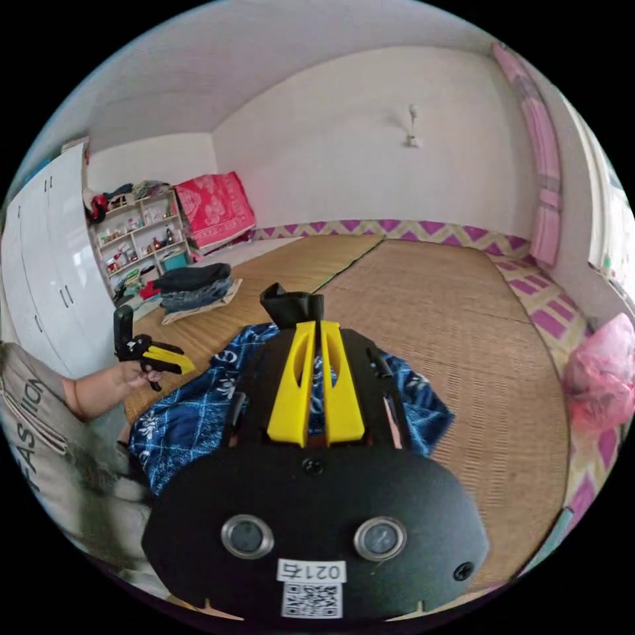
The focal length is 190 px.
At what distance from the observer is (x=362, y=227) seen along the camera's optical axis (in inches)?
68.16

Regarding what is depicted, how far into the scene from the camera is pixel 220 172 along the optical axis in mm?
2184

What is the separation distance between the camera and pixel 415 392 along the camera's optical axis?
0.34 meters

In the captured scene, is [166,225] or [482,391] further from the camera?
[166,225]

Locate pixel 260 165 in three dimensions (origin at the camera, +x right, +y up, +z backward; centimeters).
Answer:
(-78.2, 206.6, -183.0)

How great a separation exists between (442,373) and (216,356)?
0.61 meters

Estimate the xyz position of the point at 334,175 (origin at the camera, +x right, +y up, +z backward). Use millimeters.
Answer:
(142, 1512, -1549)

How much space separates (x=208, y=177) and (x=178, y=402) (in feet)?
9.39

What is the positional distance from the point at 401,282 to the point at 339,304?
34.1 centimetres

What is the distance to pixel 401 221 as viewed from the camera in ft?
4.93

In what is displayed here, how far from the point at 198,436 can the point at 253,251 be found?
184.3 cm

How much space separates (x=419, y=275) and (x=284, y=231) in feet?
6.44

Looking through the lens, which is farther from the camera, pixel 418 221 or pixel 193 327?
pixel 418 221

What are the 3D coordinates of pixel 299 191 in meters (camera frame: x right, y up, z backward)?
(-0.244, 1.531, -1.836)

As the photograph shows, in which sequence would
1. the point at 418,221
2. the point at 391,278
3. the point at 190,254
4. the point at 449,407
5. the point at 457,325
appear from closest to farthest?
the point at 449,407
the point at 457,325
the point at 391,278
the point at 418,221
the point at 190,254

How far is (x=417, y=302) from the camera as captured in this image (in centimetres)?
64.6

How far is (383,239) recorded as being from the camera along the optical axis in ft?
5.04

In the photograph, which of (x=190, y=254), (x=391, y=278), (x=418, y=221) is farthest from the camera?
(x=190, y=254)

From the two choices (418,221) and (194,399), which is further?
(418,221)

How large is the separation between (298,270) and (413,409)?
3.094ft

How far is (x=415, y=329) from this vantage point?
0.53m

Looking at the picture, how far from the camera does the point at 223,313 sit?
0.75 meters

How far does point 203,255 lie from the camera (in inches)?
81.70
